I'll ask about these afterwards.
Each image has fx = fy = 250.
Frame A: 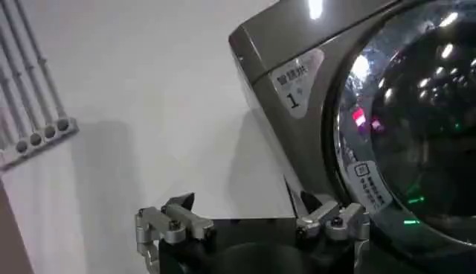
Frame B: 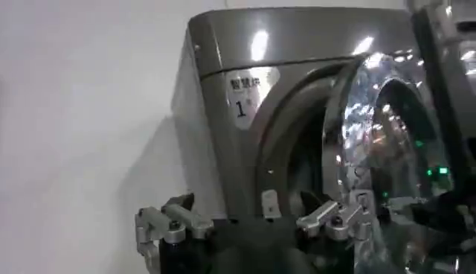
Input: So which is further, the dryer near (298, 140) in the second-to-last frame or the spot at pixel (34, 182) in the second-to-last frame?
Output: That's the spot at pixel (34, 182) in the second-to-last frame.
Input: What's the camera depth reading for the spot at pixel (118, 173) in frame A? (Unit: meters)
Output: The camera is 1.44 m from the spot at pixel (118, 173) in frame A.
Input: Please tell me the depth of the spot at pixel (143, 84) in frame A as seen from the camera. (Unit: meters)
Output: That's 1.47 m.
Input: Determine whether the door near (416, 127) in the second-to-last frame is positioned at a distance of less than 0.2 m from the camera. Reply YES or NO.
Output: NO.
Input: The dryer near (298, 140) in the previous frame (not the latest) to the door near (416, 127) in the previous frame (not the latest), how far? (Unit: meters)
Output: Approximately 0.26 m.
